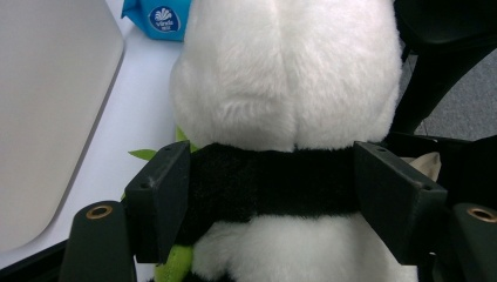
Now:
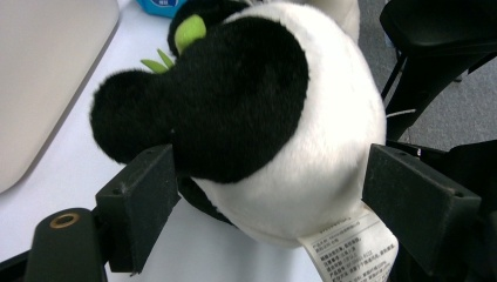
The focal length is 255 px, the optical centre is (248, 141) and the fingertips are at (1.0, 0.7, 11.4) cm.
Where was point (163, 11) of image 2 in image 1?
[167, 35]
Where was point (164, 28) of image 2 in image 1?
[170, 52]
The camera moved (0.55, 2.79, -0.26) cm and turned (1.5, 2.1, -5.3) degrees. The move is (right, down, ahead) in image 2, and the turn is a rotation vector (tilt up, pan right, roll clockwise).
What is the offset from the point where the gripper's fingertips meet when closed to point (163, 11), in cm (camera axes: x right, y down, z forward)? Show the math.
In image 1: (167, 35)
Lens distortion: small
Without the rotation = (167, 35) rotated by (-1.5, -2.1, 5.3) degrees = (167, 34)
Shift in y = 34 - 11 = 23 px
Pixels from centre = 34 - 141 = -107 px
Depth = (focal length * move down - pixels from centre * move ahead) / shift = (255 * 2.79 - (-107) * (-0.26)) / 23 = (711.45 - 27.82) / 23 = 683.63 / 23 = 29.7 cm
Right of the camera ≈ -10.0 cm
Down from the camera ≈ -15.3 cm
Offset = (right, down, depth) - fingertips = (-10.0, -15.3, 29.7) - (1.0, 0.7, 11.4) = (-11.0, -16.0, 18.3) cm
Between the fingers? no
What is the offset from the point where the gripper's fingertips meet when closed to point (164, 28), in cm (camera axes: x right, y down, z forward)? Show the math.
In image 1: (170, 52)
Lens distortion: small
Without the rotation = (170, 52) rotated by (-1.5, -2.1, 5.3) degrees = (169, 51)
Shift in y = 51 - 28 = 23 px
Pixels from centre = 51 - 141 = -90 px
Depth = (focal length * move down - pixels from centre * move ahead) / shift = (255 * 2.79 - (-90) * (-0.26)) / 23 = (711.45 - 23.4) / 23 = 688.05 / 23 = 29.9 cm
Right of the camera = (x - centre x) * depth / focal length = (164 - 248) * 29.9 / 255 = -9.8 cm
Down from the camera = (y - centre y) * depth / focal length = (28 - 141) * 29.9 / 255 = -13.2 cm
Offset = (right, down, depth) - fingertips = (-9.8, -13.2, 29.9) - (1.0, 0.7, 11.4) = (-10.8, -13.9, 18.5) cm
Between the fingers? no
